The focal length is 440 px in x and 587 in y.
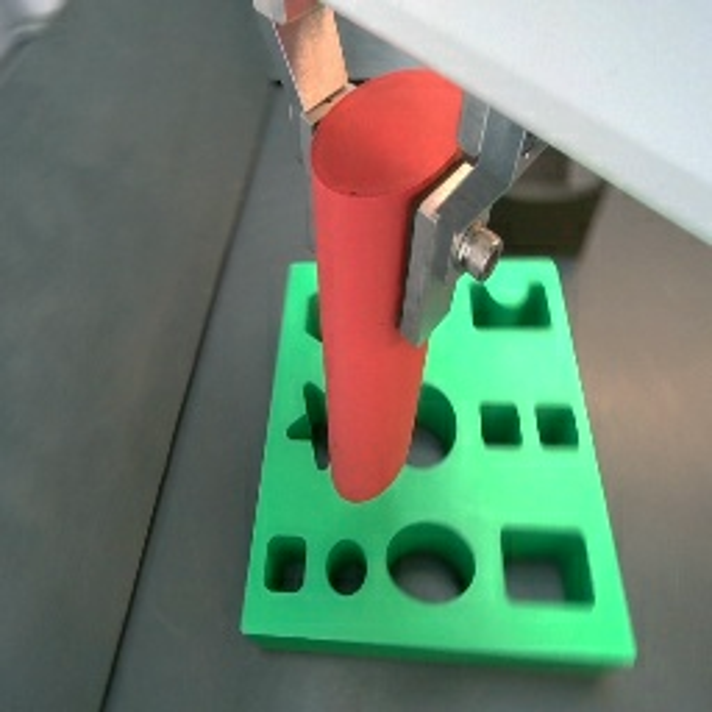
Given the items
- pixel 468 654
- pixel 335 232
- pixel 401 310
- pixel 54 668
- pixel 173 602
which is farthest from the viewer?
pixel 173 602

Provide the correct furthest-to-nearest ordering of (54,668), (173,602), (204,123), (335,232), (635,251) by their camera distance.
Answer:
(204,123) > (635,251) > (173,602) > (54,668) > (335,232)

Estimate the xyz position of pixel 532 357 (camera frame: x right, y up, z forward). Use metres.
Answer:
(0.138, 0.001, 0.325)

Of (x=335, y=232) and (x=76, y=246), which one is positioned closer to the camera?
(x=335, y=232)

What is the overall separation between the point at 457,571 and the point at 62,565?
0.271m

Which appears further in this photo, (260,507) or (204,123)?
(204,123)

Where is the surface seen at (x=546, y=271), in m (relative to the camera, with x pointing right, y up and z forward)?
(0.164, 0.055, 0.358)

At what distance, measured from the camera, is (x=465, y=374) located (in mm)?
323

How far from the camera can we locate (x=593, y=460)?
288 mm

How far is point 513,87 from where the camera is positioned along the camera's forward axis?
70 millimetres

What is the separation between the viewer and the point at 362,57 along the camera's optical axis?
60.6 cm

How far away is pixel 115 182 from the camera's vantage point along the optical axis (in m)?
0.382

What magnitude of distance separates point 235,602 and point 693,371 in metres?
0.396

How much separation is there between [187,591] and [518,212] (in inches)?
14.43

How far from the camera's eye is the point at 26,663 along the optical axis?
0.266 meters

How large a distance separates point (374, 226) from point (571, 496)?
227mm

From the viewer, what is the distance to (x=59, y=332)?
32.2 centimetres

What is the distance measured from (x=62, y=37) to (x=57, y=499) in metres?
0.299

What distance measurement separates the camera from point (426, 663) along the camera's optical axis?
289 mm

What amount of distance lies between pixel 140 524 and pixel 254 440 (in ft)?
0.325

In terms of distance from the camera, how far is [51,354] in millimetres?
315

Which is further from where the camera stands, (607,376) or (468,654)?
(607,376)

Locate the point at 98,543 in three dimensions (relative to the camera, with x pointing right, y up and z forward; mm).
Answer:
(-179, -100, 310)
